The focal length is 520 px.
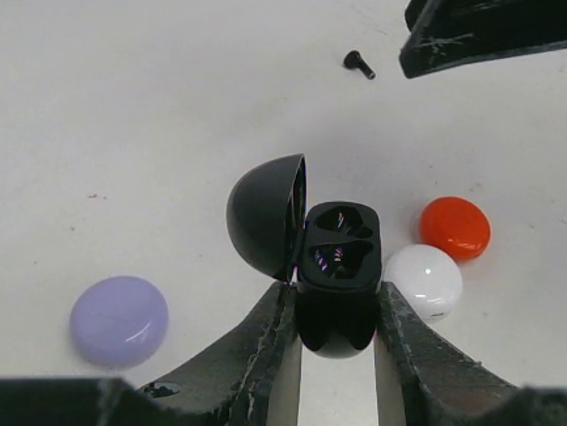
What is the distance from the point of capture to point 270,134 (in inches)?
15.79

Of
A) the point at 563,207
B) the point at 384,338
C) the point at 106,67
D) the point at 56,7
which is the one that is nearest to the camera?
the point at 384,338

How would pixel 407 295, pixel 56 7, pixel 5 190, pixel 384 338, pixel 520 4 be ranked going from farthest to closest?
pixel 56 7 → pixel 5 190 → pixel 407 295 → pixel 520 4 → pixel 384 338

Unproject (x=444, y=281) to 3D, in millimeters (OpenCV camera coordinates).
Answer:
(100, 42, 310)

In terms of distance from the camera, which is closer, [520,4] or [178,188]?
[520,4]

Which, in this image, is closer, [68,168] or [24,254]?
[24,254]

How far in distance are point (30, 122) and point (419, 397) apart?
0.384 metres

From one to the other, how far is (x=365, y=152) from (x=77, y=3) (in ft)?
0.978

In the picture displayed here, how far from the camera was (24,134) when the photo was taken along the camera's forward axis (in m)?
0.379

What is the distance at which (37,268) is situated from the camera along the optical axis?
311 mm

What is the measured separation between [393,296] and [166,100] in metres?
0.330

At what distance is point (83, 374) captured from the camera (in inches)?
10.79

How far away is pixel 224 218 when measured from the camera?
34.6 centimetres

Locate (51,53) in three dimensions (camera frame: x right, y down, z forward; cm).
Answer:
(-18.5, -12.8, 43.8)

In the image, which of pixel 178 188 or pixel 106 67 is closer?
pixel 178 188

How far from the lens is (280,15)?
0.509 metres

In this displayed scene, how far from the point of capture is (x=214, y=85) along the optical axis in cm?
43.1

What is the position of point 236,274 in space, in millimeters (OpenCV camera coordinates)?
(-28, 38, 319)

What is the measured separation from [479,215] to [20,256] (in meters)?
0.291

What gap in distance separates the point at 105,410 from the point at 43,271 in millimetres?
303

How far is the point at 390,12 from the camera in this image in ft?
1.756

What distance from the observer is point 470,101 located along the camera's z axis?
0.453 metres

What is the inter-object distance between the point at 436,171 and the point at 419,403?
1.141 feet
